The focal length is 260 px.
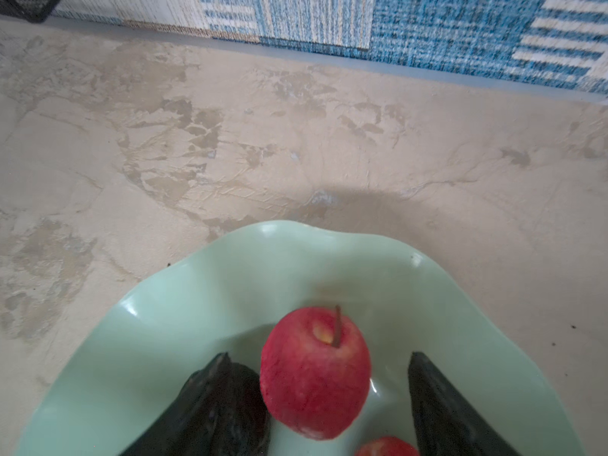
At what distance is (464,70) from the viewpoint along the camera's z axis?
258 millimetres

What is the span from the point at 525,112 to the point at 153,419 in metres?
0.339

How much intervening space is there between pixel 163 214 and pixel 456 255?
9.08 inches

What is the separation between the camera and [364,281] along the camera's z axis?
0.135 metres

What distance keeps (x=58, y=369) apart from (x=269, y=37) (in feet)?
1.140

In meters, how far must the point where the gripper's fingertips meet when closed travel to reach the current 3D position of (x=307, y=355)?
0.017

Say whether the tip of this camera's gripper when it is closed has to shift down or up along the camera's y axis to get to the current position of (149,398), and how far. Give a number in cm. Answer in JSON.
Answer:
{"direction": "down", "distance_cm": 3.3}

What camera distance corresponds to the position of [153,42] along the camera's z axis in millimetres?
310

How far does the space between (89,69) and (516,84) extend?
457 mm

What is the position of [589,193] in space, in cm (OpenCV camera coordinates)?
(21.6, -2.4, 17.9)

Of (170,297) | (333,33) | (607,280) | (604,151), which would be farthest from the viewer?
(333,33)

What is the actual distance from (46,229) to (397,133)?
30.8cm

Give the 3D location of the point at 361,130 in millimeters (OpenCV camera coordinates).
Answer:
(52, -82, 226)

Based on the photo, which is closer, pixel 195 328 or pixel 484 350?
pixel 484 350

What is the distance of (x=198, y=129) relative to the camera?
0.251 metres

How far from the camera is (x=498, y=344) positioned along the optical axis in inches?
4.19

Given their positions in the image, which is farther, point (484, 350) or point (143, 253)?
point (143, 253)

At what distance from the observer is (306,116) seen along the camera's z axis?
0.240 meters

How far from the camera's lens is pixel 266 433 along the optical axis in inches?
5.45

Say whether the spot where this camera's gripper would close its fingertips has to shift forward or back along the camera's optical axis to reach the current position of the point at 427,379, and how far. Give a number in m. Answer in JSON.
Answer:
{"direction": "back", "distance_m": 0.018}

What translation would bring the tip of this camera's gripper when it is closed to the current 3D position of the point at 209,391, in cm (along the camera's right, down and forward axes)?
(-3.3, -0.4, -1.5)

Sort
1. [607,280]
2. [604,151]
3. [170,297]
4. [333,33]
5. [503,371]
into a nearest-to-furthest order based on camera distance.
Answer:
[503,371] → [170,297] → [607,280] → [604,151] → [333,33]

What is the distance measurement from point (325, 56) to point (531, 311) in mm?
289

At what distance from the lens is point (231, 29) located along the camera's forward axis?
1.021 feet

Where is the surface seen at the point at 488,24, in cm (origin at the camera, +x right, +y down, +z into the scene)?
(16.8, -17.4, 22.1)

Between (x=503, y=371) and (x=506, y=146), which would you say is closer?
(x=503, y=371)

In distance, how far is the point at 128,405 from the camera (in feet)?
0.439
